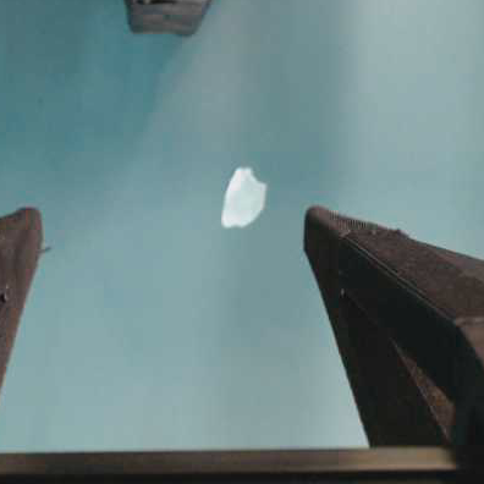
> Does the tape scrap surpass 0.9 inches in width? Return JSON.
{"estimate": false}
> Quick one: depth of the tape scrap (inches)? Return JSON.
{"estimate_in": 9.4}
> Give an estimate of the overall length of the tape scrap. I need it in inches. Return JSON.
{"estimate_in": 0.7}
